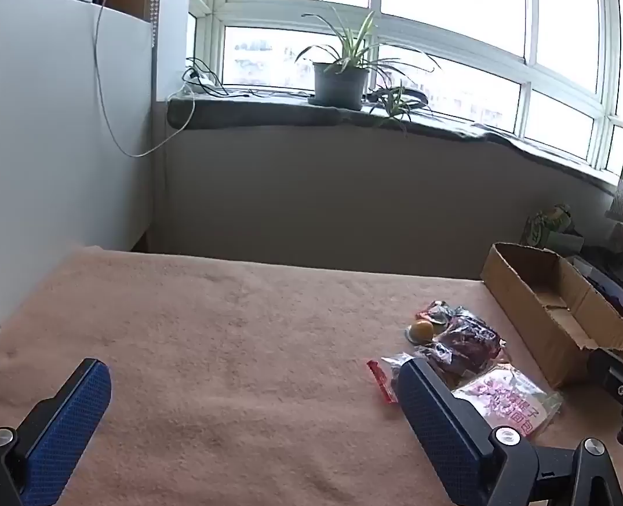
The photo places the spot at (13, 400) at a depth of 209 millimetres.
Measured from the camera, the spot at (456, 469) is 70 millimetres away.
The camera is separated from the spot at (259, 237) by 928 millimetres.
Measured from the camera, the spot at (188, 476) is 204 millimetres away.
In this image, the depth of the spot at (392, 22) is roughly 1353 millimetres.
